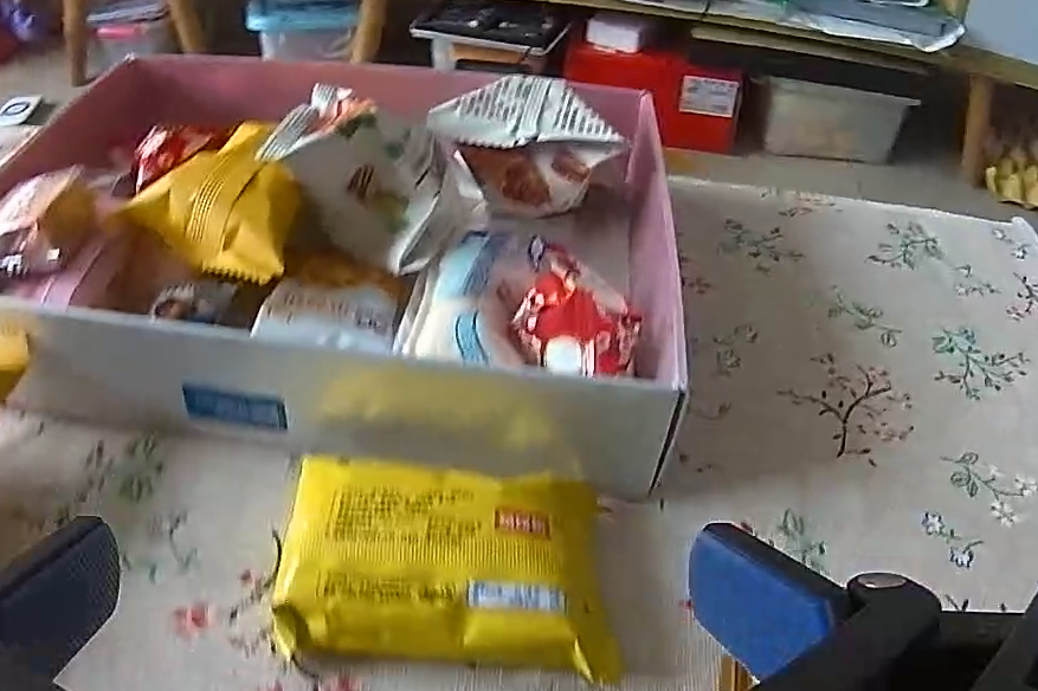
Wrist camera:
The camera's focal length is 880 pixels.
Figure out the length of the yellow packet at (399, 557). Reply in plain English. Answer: Looks like 0.081 metres.
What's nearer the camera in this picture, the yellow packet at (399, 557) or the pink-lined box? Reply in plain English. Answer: Closer: the yellow packet
